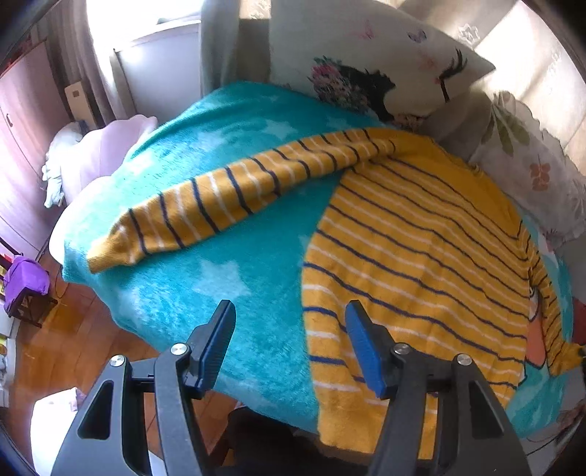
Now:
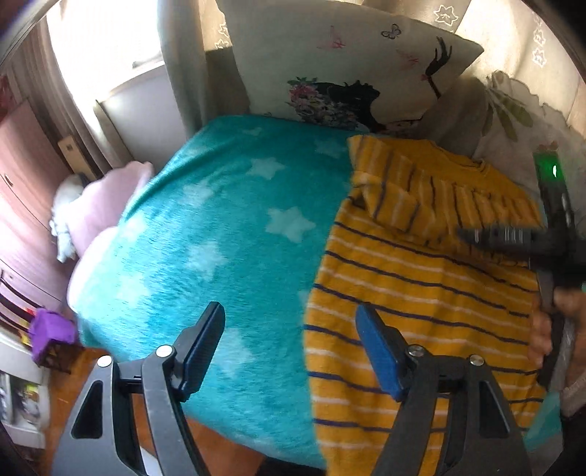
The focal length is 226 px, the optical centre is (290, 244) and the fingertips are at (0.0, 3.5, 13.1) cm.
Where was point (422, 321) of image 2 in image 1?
[410, 281]
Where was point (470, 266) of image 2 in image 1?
[455, 247]
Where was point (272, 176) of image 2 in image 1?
[284, 137]
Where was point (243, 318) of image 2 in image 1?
[242, 253]
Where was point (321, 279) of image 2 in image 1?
[323, 225]
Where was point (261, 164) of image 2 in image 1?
[275, 126]
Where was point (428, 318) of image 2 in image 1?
[415, 280]
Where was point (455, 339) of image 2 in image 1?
[438, 305]
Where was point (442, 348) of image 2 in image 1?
[426, 310]
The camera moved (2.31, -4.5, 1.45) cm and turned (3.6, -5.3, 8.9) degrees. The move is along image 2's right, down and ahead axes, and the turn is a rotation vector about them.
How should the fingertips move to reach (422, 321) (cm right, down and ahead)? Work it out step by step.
Match in image 1: (410, 281)
Lens distortion: too large to triangulate
Depth ~ 18.7 cm
Right of the camera ~ 13.2 cm
Down from the camera ~ 7.6 cm
Offset = (right, down, depth) - fingertips = (13.2, 7.6, 18.7) - (0.0, 3.5, 13.1) = (13.2, 4.1, 5.6) cm
Would the fingertips close on that exact spot? no
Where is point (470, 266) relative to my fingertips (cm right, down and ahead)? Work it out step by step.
Match in image 1: (455, 247)
Lens distortion: too large to triangulate
Depth ~ 20.9 cm
Right of the camera ~ 22.0 cm
Down from the camera ~ 2.6 cm
Offset = (right, down, depth) - fingertips = (22.0, 2.6, 20.9) - (0.0, 3.5, 13.1) = (22.0, -0.9, 7.8) cm
Would the fingertips close on that exact spot? no
